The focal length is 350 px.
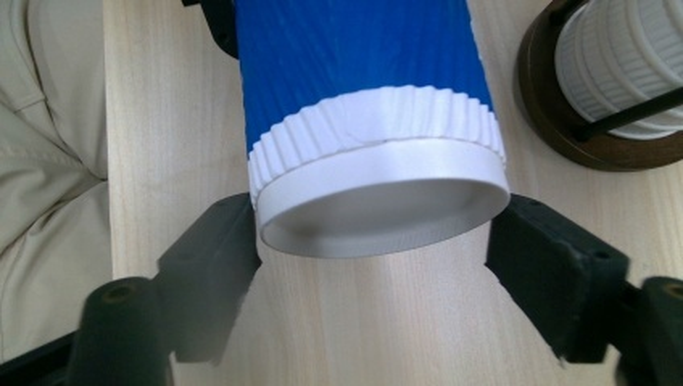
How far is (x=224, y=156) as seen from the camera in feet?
0.621

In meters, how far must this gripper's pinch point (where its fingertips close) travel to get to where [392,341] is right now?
0.100

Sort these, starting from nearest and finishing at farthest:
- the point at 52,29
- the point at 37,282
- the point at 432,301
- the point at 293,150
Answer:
1. the point at 293,150
2. the point at 432,301
3. the point at 37,282
4. the point at 52,29

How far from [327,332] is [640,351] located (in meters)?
0.141

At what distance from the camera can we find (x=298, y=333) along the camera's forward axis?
18.1 cm

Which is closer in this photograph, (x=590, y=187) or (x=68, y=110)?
(x=590, y=187)

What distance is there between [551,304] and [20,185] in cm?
33.6

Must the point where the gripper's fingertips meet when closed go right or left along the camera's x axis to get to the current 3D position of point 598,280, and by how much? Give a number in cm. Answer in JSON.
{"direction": "right", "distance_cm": 4.0}

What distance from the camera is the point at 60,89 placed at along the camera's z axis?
280 mm

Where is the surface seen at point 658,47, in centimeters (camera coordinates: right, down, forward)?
(11.9, -5.4, 13.0)

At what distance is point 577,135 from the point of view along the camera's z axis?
176mm

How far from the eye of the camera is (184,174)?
0.618 ft

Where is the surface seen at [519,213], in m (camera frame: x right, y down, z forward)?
(0.042, 0.005, 0.083)

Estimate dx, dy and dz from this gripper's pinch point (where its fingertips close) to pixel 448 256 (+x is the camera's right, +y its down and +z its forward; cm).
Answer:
(4.8, 2.7, 7.2)

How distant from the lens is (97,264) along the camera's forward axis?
255 mm

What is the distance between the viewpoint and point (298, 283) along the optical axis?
0.602 ft

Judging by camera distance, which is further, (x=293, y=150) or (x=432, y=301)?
(x=432, y=301)

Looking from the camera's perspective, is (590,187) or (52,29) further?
(52,29)

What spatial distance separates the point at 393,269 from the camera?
184mm

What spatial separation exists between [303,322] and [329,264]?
0.033 m

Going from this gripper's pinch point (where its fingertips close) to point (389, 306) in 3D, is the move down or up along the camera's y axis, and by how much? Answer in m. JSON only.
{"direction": "down", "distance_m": 0.053}

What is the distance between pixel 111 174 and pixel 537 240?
20.2cm

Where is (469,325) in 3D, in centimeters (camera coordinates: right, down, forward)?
(6.7, 6.9, 18.1)

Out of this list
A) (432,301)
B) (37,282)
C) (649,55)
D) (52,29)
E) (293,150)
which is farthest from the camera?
(52,29)

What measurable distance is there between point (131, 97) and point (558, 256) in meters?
0.212

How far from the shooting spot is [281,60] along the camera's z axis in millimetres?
66

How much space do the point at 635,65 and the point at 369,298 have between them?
15.5 centimetres
